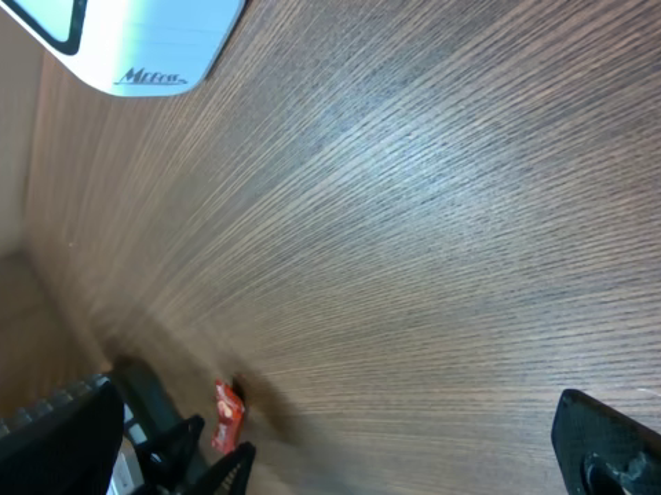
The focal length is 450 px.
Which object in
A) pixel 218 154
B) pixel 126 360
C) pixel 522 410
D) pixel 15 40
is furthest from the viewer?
pixel 126 360

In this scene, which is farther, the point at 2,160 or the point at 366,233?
the point at 2,160

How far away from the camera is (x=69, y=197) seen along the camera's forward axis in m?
0.522

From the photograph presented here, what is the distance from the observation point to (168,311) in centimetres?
45.7

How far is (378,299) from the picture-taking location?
23.7 cm

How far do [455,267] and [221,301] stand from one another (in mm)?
225

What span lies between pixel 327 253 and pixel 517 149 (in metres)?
0.122

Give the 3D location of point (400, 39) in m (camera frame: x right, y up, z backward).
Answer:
(0.027, 0.079, -0.169)

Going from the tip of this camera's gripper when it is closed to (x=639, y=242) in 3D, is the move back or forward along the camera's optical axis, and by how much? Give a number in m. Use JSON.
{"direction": "forward", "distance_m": 0.047}

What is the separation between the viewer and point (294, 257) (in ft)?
0.894

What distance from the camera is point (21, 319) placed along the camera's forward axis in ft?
2.761

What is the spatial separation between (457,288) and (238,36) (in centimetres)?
16.5

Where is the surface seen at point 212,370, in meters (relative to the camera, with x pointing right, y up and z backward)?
(-0.115, -0.121, -0.441)

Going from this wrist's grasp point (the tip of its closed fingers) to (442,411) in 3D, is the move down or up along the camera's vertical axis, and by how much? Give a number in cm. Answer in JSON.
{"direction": "down", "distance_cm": 5.4}

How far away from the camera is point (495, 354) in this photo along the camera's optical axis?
19.9cm

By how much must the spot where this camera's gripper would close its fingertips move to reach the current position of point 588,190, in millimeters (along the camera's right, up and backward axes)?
(84, 54, -51)

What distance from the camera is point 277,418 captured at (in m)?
0.387

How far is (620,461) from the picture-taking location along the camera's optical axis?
0.072 metres

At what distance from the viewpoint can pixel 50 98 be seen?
0.437 metres

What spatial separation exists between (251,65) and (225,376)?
29.9 centimetres

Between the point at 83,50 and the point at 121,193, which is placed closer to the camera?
the point at 83,50

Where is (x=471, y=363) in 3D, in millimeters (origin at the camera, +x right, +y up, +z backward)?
(67, -55, -211)

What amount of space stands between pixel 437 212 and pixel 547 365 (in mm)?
78

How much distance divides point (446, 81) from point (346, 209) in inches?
3.28

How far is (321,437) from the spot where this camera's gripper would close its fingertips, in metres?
0.275

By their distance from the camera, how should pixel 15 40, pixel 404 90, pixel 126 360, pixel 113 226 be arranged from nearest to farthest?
pixel 404 90 → pixel 15 40 → pixel 113 226 → pixel 126 360

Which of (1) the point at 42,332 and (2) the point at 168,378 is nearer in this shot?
(2) the point at 168,378
